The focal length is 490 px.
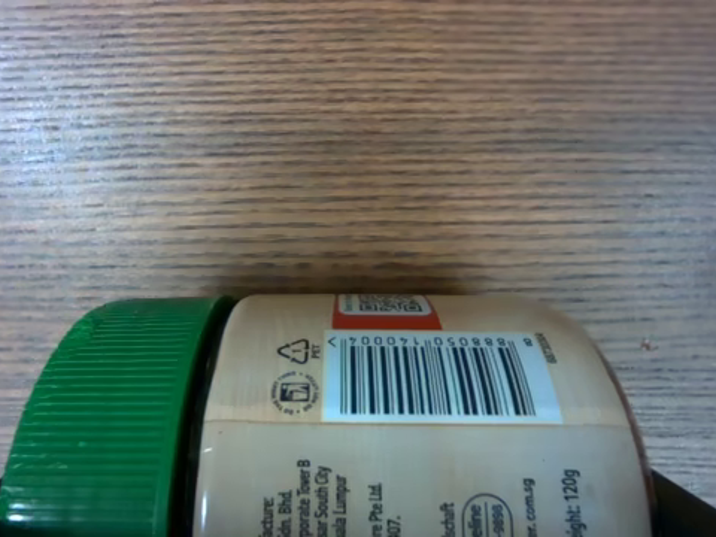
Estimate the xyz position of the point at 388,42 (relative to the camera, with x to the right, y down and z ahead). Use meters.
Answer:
(0.007, -0.049, 0.105)

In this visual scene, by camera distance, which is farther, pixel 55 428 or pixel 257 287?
pixel 257 287

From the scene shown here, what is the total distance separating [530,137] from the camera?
0.11m

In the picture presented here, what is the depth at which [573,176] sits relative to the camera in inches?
4.41

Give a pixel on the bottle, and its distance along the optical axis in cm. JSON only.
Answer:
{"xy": [360, 425], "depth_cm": 5.8}

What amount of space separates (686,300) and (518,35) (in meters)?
0.07

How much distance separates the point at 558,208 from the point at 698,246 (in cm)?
3.5

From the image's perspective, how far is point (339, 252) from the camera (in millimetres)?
115

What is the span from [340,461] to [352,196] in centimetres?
6.8

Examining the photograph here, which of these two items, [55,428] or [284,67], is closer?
[55,428]

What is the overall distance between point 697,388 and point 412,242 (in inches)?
3.21

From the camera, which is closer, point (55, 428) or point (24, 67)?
point (55, 428)

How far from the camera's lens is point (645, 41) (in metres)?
0.11

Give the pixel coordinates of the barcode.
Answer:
(434, 384)

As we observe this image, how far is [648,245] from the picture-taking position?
0.12 m

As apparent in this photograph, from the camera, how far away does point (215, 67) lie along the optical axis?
0.10 metres

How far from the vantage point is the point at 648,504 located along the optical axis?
61mm

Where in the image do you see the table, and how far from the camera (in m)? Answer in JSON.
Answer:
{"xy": [345, 149], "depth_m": 0.110}

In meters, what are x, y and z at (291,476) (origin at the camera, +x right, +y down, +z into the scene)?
(-0.008, 0.024, 0.054)

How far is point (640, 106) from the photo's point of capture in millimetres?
109
